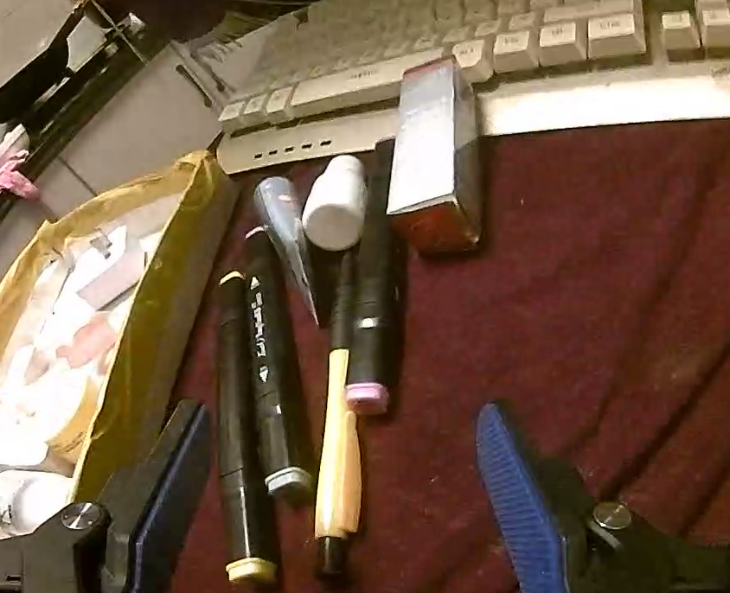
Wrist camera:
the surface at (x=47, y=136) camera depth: 904 mm
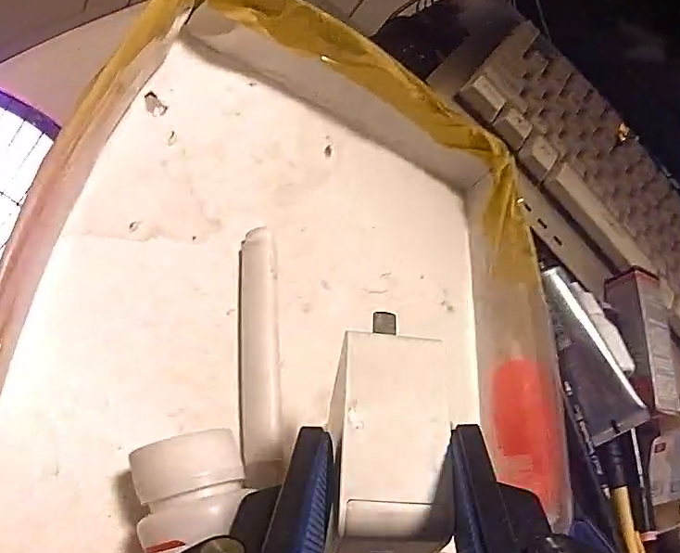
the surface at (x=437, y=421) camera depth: 113 mm
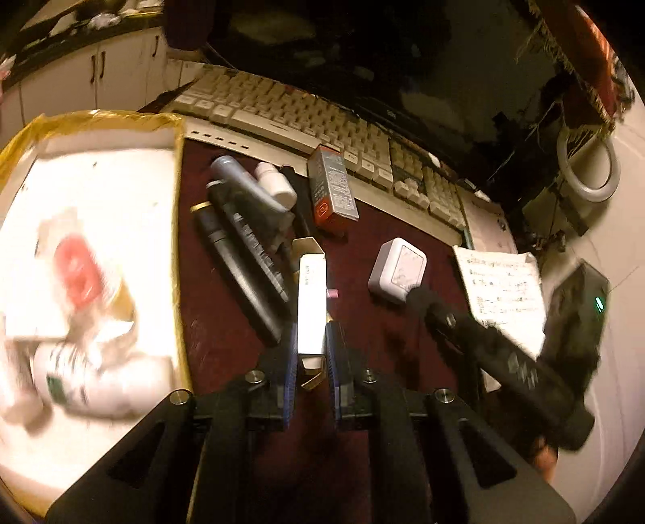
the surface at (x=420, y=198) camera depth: 296 mm
